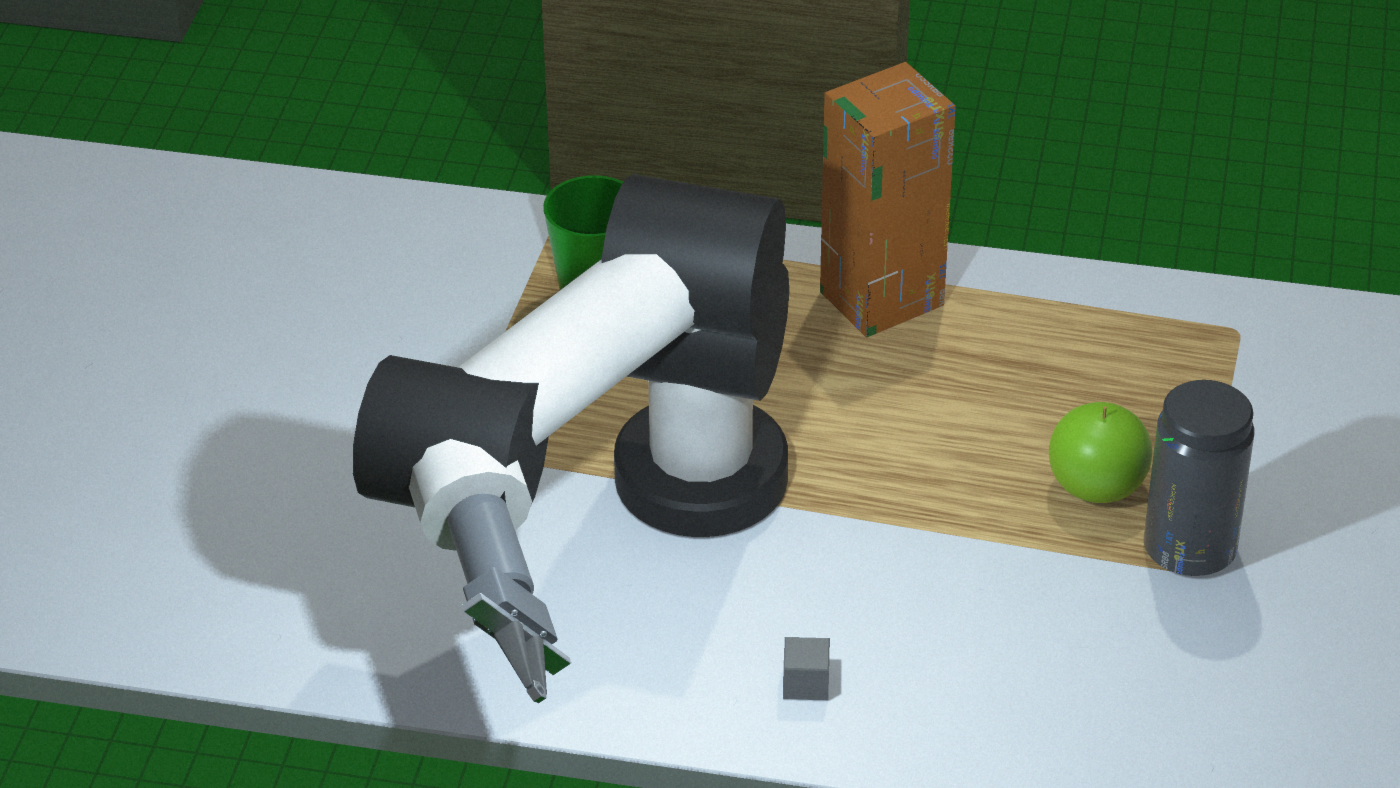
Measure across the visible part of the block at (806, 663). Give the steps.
Real size ≈ 4.5 cm
Endpoints: (805, 699), (807, 637)
Size in pixels = √((807 - 805)² + (699 - 637)²) = 62 px
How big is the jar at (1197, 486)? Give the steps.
Real size ≈ 15.2 cm
Endpoints: (1185, 574), (1212, 380)
Size in pixels = √((1212 - 1185)² + (574 - 380)²) = 196 px
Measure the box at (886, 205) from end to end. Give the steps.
Real size ≈ 22.0 cm
Endpoints: (884, 329), (890, 67)
Size in pixels = √((890 - 884)² + (329 - 67)²) = 262 px
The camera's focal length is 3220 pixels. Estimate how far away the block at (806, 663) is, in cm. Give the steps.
Distance = focal length · real size / size in pixels = 3220 · 4.5 / 62 = 233.7 cm
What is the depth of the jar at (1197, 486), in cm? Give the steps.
Distance = focal length · real size / size in pixels = 3220 · 15.2 / 196 = 249.7 cm
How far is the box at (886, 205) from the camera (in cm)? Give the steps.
Distance = focal length · real size / size in pixels = 3220 · 22.0 / 262 = 270.4 cm
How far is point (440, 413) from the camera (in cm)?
221.4
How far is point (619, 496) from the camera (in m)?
2.480
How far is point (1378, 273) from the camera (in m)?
4.143
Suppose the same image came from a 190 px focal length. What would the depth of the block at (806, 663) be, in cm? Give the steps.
Distance = focal length · real size / size in pixels = 190 · 4.5 / 62 = 13.8 cm
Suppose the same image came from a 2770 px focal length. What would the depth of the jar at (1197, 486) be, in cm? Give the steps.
Distance = focal length · real size / size in pixels = 2770 · 15.2 / 196 = 214.8 cm
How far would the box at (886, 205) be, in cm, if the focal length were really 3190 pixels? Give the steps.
Distance = focal length · real size / size in pixels = 3190 · 22.0 / 262 = 267.9 cm
